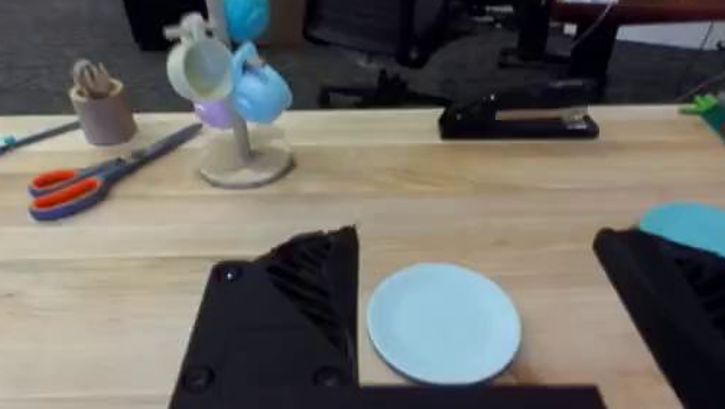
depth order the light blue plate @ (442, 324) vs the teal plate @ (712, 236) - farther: The teal plate.
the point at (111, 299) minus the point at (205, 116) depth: -4.2 in.
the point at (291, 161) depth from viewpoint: 22.8 in.
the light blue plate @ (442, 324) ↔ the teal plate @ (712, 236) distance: 10.8 in.
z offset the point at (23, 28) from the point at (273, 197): 121.2 in.
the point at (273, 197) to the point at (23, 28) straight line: 157.6 in.
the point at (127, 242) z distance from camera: 19.0 in.
